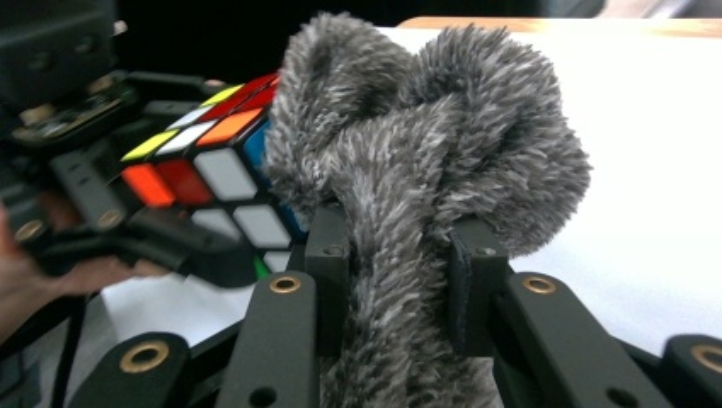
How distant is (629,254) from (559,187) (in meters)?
0.148

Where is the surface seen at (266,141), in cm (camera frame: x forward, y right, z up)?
(10.8, -2.7, 1.8)

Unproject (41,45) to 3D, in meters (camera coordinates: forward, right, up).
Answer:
(0.130, -0.112, 0.057)

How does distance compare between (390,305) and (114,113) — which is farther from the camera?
(114,113)

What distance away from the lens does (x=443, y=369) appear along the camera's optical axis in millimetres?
83

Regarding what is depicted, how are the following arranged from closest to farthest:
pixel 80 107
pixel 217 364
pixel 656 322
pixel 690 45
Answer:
pixel 217 364 → pixel 80 107 → pixel 656 322 → pixel 690 45

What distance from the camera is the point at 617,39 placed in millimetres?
360

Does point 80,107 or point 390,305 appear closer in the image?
point 390,305

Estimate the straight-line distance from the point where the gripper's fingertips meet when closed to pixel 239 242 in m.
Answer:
0.048

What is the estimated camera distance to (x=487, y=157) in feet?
0.292

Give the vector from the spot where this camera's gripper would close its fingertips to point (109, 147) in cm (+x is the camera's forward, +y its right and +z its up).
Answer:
(3.7, -11.0, 3.2)

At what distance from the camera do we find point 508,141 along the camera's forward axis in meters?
0.089

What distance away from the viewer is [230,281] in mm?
122

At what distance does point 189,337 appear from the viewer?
25.8 cm

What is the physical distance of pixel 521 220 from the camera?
9.6cm

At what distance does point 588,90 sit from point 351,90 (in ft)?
0.999

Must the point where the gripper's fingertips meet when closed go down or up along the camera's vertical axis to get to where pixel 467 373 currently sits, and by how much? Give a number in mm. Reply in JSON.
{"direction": "down", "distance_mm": 31}

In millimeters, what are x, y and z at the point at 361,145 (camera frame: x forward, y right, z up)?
(87, 1, 14)

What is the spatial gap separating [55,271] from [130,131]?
63 mm

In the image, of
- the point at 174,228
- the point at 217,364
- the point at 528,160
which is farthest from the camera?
the point at 174,228

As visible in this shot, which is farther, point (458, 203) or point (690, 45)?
point (690, 45)

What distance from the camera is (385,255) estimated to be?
77mm

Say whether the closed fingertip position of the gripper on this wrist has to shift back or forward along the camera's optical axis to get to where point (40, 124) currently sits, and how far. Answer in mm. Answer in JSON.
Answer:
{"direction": "forward", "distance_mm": 27}

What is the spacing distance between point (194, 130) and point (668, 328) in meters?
0.218

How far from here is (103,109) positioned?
15.2 centimetres

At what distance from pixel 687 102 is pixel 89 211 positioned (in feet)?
1.204

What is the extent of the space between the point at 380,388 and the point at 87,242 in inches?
4.23
